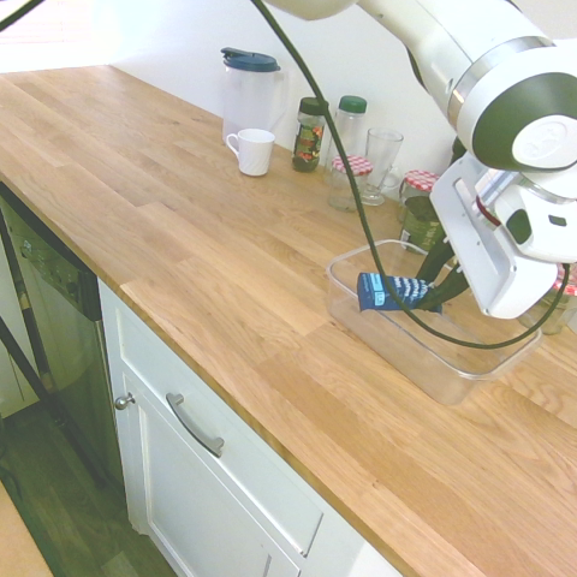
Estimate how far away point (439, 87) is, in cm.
41.3
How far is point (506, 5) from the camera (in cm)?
39.2
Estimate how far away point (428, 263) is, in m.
0.592
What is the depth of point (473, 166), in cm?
52.9
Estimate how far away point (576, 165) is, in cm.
38.3
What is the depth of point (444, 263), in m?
0.578
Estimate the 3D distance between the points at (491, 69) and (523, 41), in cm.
3.0
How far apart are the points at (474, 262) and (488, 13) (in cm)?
23.5
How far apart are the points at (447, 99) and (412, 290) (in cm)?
27.3
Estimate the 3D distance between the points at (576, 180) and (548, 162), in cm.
6.8
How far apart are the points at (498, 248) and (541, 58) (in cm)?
19.2
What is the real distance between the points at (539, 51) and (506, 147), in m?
0.069
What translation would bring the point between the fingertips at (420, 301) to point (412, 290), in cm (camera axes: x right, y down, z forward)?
-0.9, -1.4, 0.0
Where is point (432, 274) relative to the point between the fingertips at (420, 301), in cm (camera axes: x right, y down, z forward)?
0.7, -3.4, -2.3
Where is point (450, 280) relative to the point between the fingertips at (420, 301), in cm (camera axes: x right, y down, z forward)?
1.1, -2.6, -6.8
